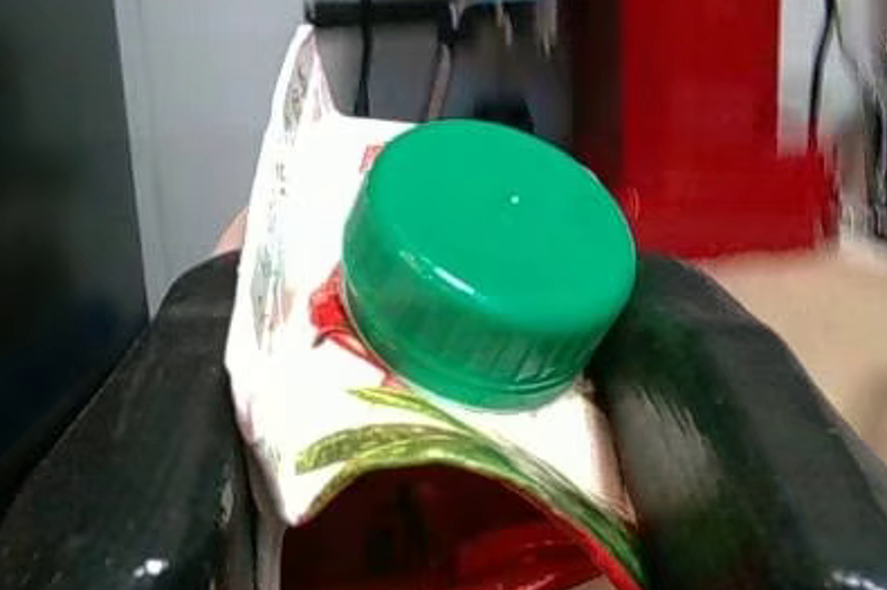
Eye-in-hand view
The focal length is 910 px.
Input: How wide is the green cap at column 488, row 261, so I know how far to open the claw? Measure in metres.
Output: Close to 0.024 metres.
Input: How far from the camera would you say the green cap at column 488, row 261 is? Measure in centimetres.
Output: Approximately 7.6 centimetres.
